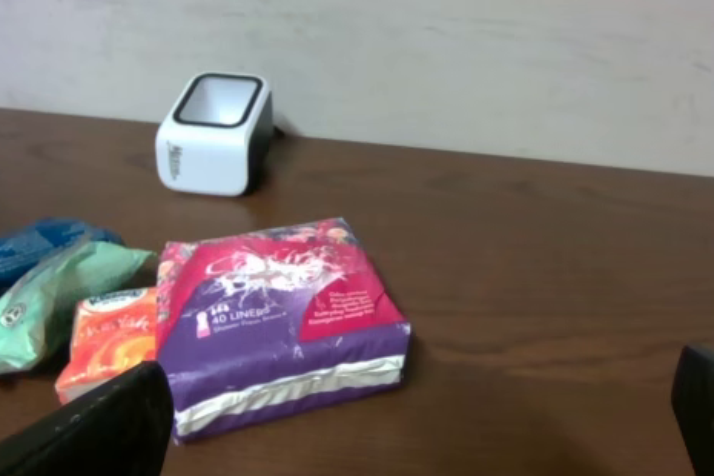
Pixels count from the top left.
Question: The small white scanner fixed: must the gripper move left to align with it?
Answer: Yep.

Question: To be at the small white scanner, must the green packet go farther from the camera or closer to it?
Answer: farther

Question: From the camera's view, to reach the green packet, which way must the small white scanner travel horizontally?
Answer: left

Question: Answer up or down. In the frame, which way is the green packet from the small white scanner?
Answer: down

